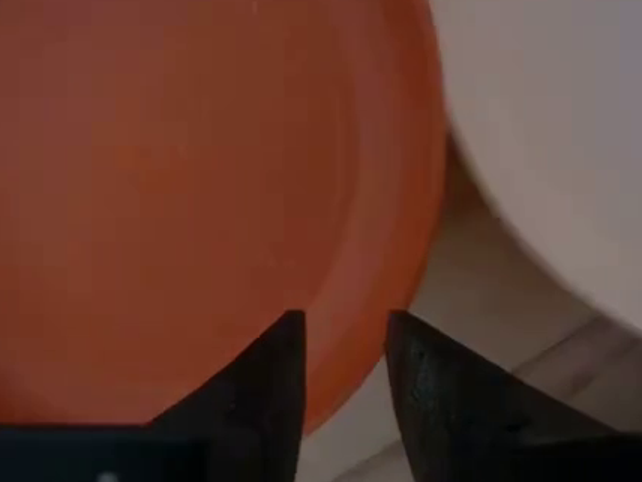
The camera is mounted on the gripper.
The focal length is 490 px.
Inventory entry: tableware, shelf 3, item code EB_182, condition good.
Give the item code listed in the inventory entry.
EB_182
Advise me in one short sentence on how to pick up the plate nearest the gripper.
Grip it by the rim with one finger on each side of the edge, and keep it level as you lift.
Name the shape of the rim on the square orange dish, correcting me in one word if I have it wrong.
Round
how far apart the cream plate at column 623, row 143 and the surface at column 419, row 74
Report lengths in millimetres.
47 mm
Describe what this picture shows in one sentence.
A dark two-fingered gripper is positioned at the edge of an orange plate, with part of a pale, round-edged dish at the upper right.
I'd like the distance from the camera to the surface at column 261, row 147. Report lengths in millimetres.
133 mm
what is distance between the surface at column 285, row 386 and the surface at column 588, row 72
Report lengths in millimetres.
94 mm
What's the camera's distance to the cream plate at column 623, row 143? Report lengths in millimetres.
107 mm
